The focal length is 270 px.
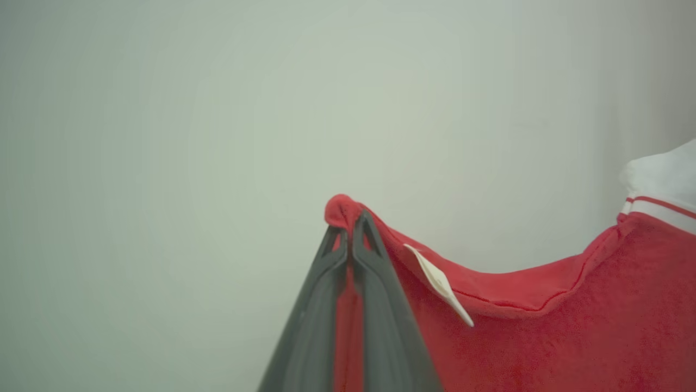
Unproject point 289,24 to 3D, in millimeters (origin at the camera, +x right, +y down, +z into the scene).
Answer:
(-86, -248, 397)

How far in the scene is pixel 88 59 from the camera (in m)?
0.339

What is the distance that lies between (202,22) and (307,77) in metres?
0.164

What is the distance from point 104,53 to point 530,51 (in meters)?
0.700

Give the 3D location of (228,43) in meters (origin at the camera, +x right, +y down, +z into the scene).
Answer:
(-0.172, -0.212, 0.383)

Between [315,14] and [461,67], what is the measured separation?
26.8cm

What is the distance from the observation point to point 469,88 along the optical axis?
48.8cm

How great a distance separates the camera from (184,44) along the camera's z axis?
0.368m

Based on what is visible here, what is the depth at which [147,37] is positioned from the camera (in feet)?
1.149

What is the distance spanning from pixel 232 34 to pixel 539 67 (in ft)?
1.815

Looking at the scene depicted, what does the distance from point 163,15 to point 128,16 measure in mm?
44

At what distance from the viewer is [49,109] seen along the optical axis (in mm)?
301

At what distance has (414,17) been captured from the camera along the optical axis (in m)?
0.447

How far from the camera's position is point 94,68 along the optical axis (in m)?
0.343

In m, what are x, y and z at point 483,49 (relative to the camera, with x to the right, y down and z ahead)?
(0.250, -0.255, 0.479)

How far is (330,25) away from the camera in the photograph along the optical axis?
0.412 m

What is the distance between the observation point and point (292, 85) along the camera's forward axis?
43.6 cm
